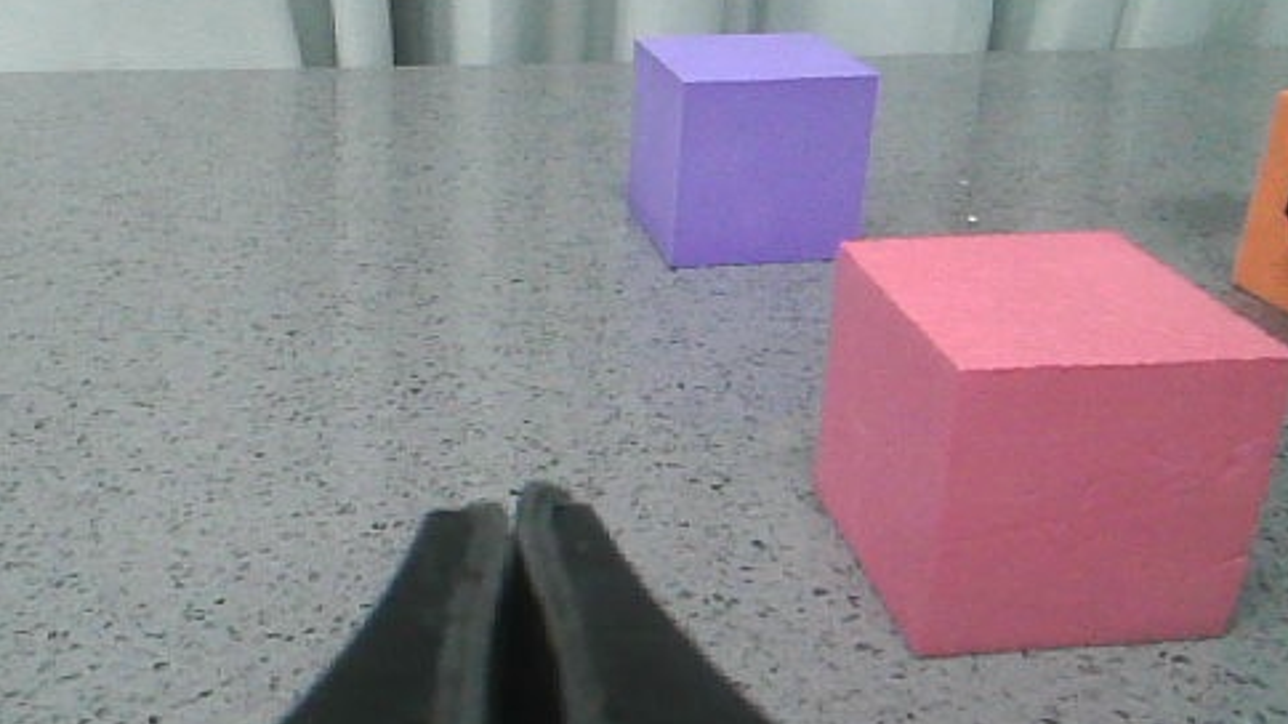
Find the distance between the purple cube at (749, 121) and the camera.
~390 mm
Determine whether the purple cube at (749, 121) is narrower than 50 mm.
No
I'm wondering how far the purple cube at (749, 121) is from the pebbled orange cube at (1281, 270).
~158 mm
